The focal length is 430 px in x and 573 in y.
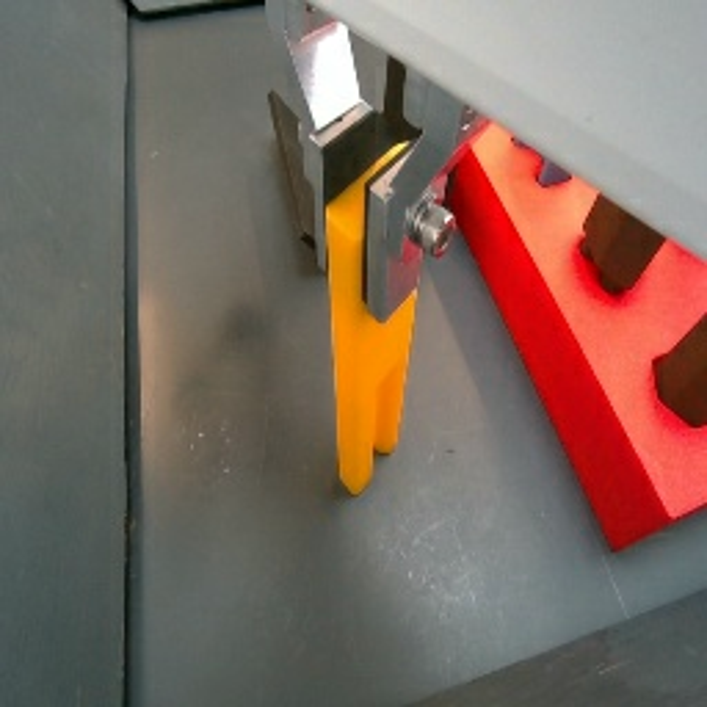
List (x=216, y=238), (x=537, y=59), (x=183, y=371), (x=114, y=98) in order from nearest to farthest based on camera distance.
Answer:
(x=537, y=59) < (x=183, y=371) < (x=216, y=238) < (x=114, y=98)

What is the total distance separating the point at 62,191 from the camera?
283mm

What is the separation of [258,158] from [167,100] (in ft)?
0.35

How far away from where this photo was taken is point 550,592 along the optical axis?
0.748 feet

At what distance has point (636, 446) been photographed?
0.684 ft

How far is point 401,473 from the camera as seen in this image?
0.25m

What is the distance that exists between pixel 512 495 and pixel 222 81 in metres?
0.36

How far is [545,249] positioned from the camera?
0.849 ft

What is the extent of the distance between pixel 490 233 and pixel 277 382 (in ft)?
0.53

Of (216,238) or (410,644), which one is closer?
(410,644)

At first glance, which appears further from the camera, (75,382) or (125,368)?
(125,368)

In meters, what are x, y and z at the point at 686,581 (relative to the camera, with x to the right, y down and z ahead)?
(0.185, 0.093, 0.232)

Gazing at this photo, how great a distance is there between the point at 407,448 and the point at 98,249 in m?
0.22

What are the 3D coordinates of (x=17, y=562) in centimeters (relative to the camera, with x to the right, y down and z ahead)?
(-14.3, 6.8, 18.7)

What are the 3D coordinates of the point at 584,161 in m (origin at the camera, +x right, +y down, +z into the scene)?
(0.037, -0.022, 0.066)

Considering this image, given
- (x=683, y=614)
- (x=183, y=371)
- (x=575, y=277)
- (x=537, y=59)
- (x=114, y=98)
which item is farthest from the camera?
(x=114, y=98)

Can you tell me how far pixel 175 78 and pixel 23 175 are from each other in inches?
7.07

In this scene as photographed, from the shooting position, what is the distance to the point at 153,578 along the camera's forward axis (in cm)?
22.5

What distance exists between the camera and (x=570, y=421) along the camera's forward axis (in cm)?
25.0

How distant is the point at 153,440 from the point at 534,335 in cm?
23.8

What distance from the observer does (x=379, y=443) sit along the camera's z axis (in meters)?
0.25

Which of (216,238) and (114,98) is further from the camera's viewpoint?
(114,98)

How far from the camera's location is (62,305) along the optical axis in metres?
0.25
